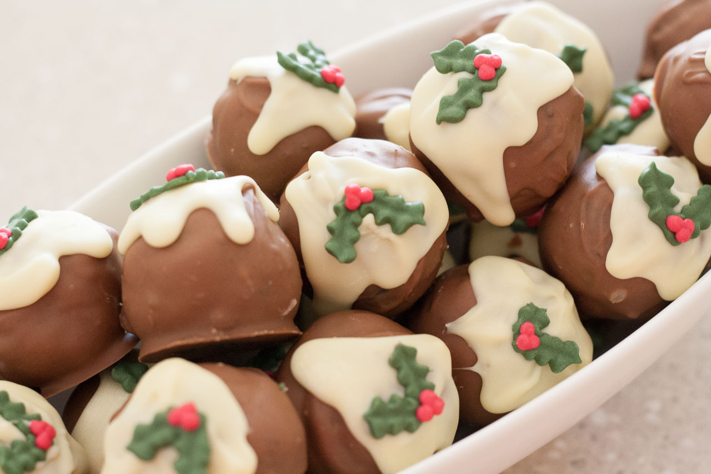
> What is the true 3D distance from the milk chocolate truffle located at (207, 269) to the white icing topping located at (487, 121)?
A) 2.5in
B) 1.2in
A
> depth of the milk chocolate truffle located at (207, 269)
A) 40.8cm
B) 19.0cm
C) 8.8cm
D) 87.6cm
B
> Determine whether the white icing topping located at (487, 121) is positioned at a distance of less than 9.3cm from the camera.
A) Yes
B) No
B
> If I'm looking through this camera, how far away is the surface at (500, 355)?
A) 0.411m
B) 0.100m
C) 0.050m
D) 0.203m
D
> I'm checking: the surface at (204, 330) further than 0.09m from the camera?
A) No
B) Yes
B
